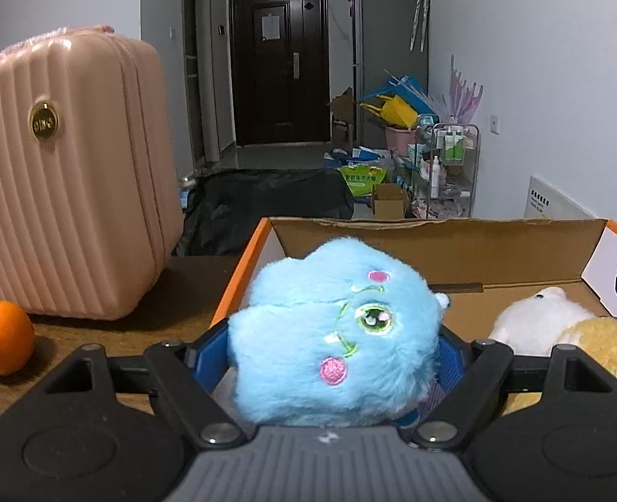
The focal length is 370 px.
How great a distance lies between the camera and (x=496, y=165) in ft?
4.960

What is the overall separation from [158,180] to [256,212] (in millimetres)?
769

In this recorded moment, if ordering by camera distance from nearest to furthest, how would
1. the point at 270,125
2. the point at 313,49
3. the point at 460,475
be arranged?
the point at 460,475, the point at 313,49, the point at 270,125

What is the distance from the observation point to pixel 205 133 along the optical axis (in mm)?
3628

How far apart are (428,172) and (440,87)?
2.684 ft

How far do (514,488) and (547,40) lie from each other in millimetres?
1407

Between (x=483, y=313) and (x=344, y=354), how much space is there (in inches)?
8.67

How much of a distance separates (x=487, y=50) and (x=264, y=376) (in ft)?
6.105

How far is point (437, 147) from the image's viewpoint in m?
1.682

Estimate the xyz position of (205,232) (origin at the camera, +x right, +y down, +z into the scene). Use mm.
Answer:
(-306, -54, 1078)

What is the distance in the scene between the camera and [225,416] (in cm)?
7.0

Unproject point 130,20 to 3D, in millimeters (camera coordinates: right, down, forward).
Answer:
(-1223, -1511, 1923)

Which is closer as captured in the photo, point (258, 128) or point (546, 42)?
point (546, 42)

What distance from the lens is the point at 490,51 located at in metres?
1.397

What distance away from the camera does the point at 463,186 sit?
5.955ft

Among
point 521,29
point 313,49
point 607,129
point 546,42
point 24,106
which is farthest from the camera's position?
point 313,49

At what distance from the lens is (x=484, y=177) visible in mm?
1648

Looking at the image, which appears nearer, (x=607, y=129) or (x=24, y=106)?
(x=24, y=106)

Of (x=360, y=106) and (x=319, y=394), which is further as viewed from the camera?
(x=360, y=106)

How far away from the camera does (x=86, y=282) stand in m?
0.255

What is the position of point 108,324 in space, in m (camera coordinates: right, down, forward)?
(-0.178, 0.066, 0.291)

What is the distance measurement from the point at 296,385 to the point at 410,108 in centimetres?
241.8

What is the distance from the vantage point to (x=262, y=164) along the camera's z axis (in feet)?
12.465
